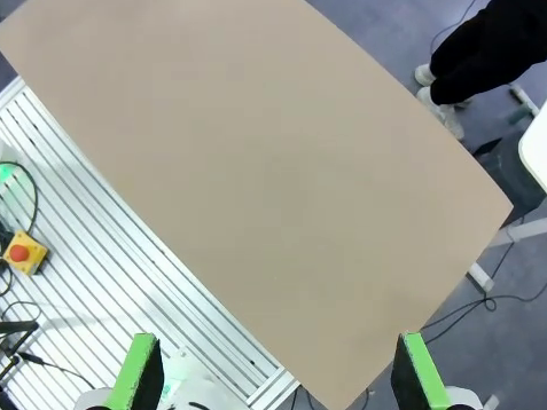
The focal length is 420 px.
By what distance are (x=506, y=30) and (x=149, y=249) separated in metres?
1.226

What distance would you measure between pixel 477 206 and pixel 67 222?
91.6 centimetres

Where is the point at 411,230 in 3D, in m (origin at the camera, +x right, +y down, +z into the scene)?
(0.274, 0.049, 0.798)

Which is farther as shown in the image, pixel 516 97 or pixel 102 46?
pixel 516 97

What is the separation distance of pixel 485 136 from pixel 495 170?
1.885 feet

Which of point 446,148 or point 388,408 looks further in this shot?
point 388,408

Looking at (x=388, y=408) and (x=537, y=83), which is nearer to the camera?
(x=388, y=408)

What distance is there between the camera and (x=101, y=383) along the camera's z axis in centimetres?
80.5

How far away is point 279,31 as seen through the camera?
0.872 meters

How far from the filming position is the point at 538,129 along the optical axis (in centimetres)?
90.0

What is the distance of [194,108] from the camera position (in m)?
0.813

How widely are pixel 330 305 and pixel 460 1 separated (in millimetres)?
2175

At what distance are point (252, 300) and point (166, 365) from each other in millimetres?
264

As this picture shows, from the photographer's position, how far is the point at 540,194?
135.8 centimetres

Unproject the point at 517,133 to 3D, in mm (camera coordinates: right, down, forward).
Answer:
(947, -292, 1412)

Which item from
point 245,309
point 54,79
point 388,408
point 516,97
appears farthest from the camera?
point 516,97

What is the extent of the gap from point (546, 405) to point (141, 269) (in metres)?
2.020

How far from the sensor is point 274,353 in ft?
2.375

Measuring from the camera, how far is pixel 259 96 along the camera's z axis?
831mm

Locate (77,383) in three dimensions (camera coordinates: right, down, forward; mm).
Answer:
(-439, 393, 798)

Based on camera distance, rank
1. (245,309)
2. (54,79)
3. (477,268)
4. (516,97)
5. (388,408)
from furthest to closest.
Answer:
(516,97) > (477,268) > (388,408) > (54,79) > (245,309)

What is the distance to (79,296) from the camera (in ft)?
2.765

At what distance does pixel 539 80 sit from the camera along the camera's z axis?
79.02 inches
